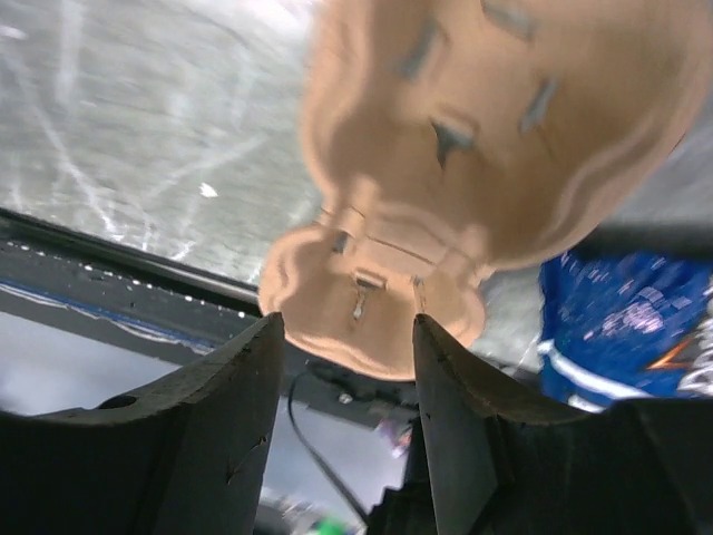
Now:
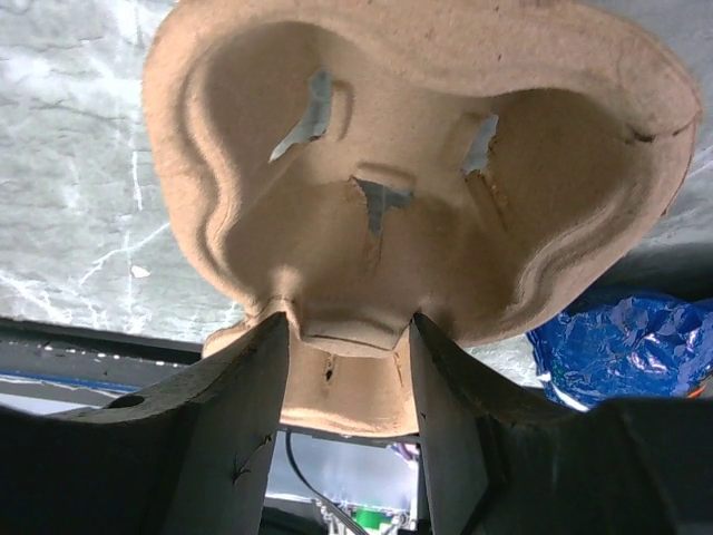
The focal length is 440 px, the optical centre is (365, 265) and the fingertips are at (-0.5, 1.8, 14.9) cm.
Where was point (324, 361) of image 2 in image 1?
[354, 301]
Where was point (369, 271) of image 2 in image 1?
[431, 190]
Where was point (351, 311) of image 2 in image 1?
[412, 218]
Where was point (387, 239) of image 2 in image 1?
[448, 170]
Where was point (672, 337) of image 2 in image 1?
[665, 289]
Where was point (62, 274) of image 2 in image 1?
[136, 185]
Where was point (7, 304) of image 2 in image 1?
[70, 212]
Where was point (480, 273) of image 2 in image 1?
[522, 205]
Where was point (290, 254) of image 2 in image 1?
[370, 167]
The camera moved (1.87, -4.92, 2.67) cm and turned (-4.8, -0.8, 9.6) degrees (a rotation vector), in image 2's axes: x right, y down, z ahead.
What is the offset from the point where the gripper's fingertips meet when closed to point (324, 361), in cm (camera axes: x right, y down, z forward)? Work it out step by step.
Same point in image 1: (354, 301)
Lens distortion: small
With the camera's turn undone = (354, 301) rotated by (4.8, 0.8, -9.6) degrees = (363, 265)
Shift in y = 265 - 361 = -96 px
Pixels from centre = 265 - 265 = 0 px
Depth = (focal length * move down - pixels from centre * move ahead) / shift = (440 * (-4.92) - 0 * 2.67) / (-96) = (-2164.8 - 0) / (-96) = -2164.8 / (-96) = 22.6 cm
Right of the camera = (x - centre x) * depth / focal length = (324 - 365) * 22.6 / 440 = -2.1 cm
Down from the camera = (y - centre y) * depth / focal length = (361 - 265) * 22.6 / 440 = 4.9 cm
From the fingertips = (right, down, depth) - fingertips = (-2.1, 4.9, 22.6) - (-0.5, 1.8, 14.9) = (-1.6, 3.1, 7.7) cm
If I closed now, would that point be between the fingertips? no
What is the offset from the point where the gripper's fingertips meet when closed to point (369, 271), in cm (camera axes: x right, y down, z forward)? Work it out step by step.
Same point in image 1: (431, 190)
Lens distortion: small
With the camera's turn undone = (431, 190) rotated by (4.8, 0.8, -9.6) degrees = (422, 141)
Shift in y = 141 - 271 = -130 px
Pixels from centre = 141 - 265 = -124 px
Depth = (focal length * move down - pixels from centre * move ahead) / shift = (440 * (-4.92) - (-124) * 2.67) / (-130) = (-2164.8 - (-331.08)) / (-130) = -1833.72 / (-130) = 14.1 cm
Right of the camera = (x - centre x) * depth / focal length = (369 - 365) * 14.1 / 440 = 0.1 cm
Down from the camera = (y - centre y) * depth / focal length = (271 - 265) * 14.1 / 440 = 0.2 cm
From the fingertips = (right, down, depth) - fingertips = (0.1, 0.2, 14.1) - (-0.5, 1.8, 14.9) = (0.6, -1.6, -0.8) cm
If I closed now, would that point be between the fingertips? maybe
